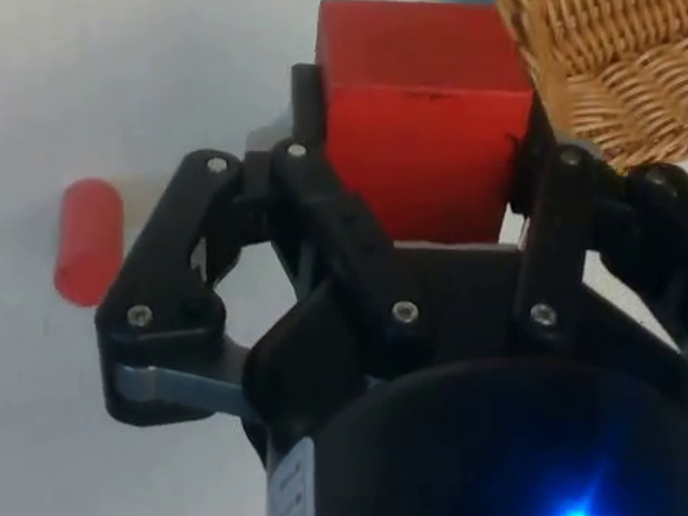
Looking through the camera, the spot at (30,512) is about 54.8 centimeters away.
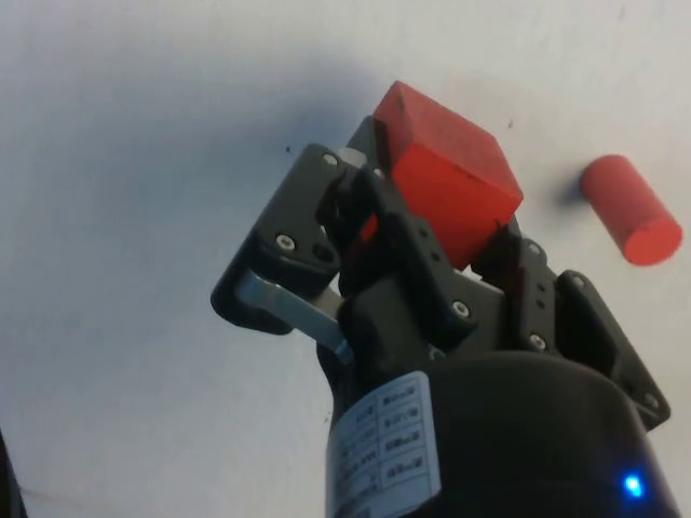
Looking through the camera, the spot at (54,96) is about 30.3 centimeters away.
